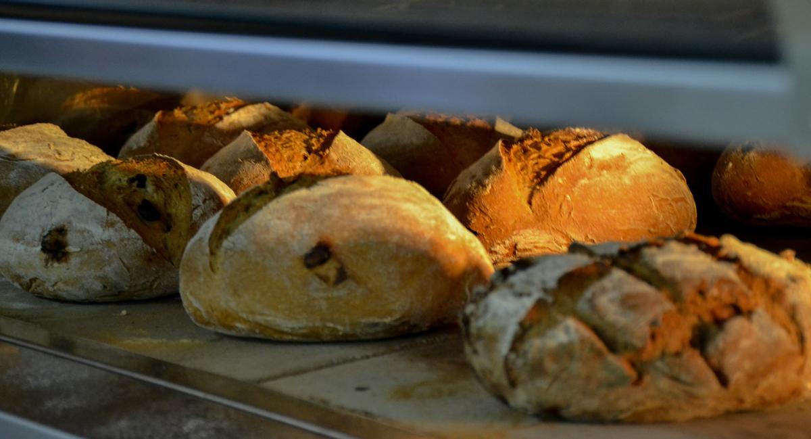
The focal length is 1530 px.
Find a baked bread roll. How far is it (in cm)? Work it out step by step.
Pixel: (331, 263)
Opposite edges: (180, 270), (484, 253)
Size in the image = √((484 - 180)² + (270 - 253)²) = 304 px
Physical size ≈ 20.0 cm
Depth = focal length × physical size / size in the image = 1530 × 20.0 / 304 = 100.7 cm
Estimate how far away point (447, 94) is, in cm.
62.3
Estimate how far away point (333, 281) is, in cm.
99.4
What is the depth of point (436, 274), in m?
1.01
